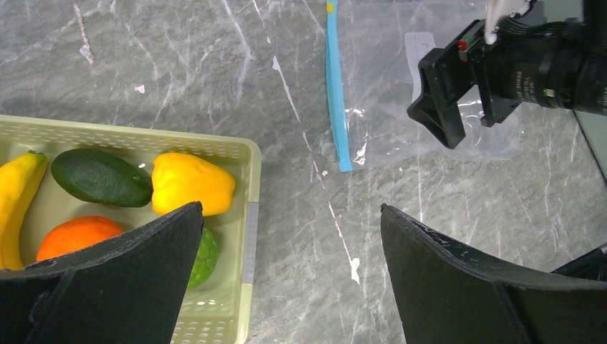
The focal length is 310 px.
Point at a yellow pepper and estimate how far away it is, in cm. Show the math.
Pixel: (188, 179)
Edge pixels: (152, 183), (234, 185)
Span in the image = sqrt((234 - 152)**2 + (185 - 183)**2) = 82 px
True span ~ 8.4 cm
Depth = focal length * true span / span in the image = 310 * 8.4 / 82 = 31.8 cm
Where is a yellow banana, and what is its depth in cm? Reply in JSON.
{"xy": [21, 171], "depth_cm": 30.3}
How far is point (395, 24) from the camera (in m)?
0.472
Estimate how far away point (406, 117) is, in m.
0.452
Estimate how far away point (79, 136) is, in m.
0.319
